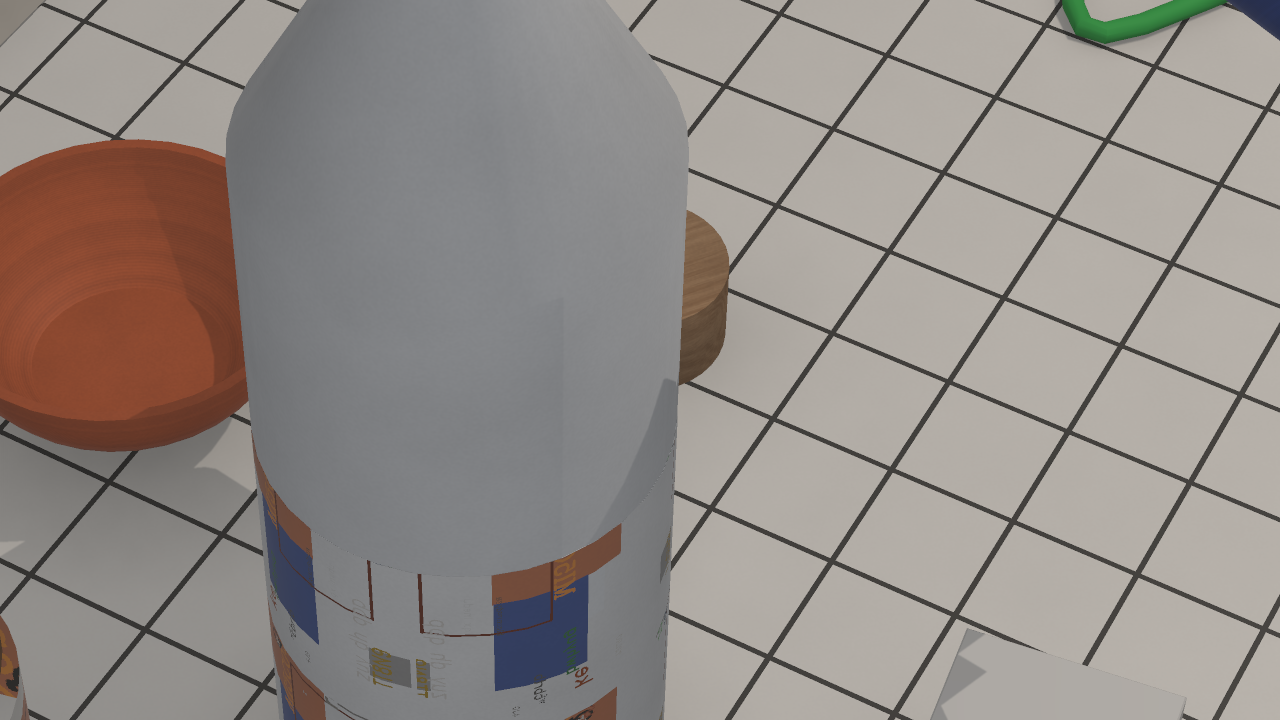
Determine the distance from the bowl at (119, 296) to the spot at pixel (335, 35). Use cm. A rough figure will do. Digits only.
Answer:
33
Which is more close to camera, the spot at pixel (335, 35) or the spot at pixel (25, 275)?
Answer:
spot at pixel (335, 35)
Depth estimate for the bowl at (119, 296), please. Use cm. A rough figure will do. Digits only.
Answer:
94
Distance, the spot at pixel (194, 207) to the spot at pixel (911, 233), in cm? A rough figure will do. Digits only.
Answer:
20
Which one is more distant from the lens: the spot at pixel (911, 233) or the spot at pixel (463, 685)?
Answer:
spot at pixel (911, 233)
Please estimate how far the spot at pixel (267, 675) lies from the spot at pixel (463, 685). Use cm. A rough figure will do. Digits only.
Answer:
16
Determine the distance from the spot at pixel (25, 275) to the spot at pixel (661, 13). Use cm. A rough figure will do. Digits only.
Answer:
21
